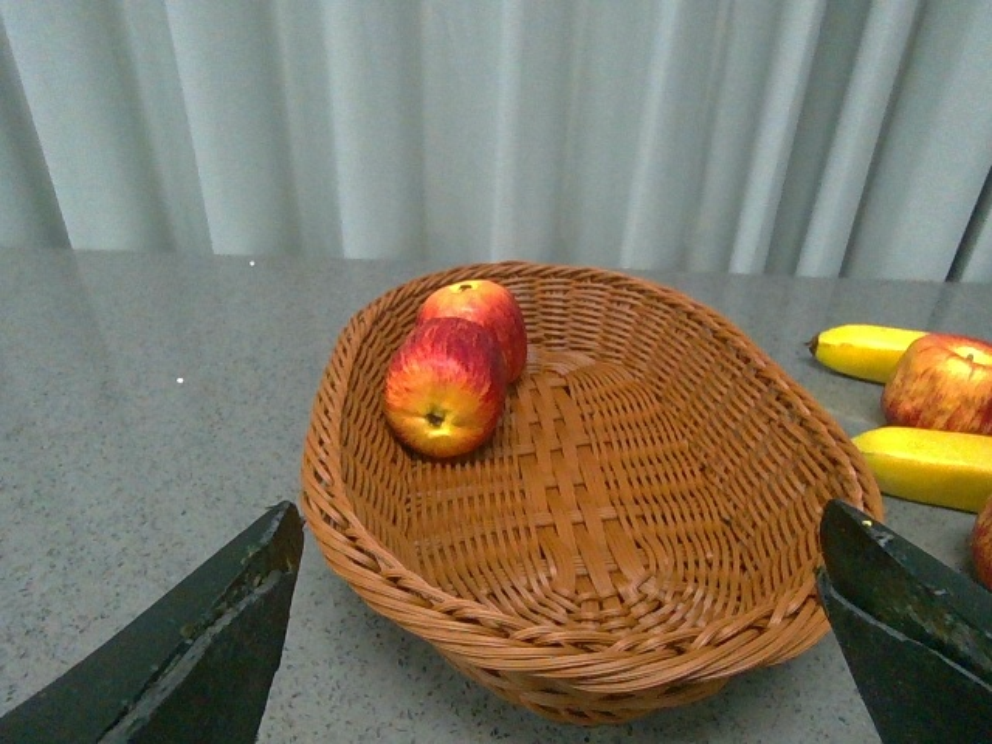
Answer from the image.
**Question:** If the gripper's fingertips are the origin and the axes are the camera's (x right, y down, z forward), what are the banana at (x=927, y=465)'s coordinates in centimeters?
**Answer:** [22.2, 2.4, 22.6]

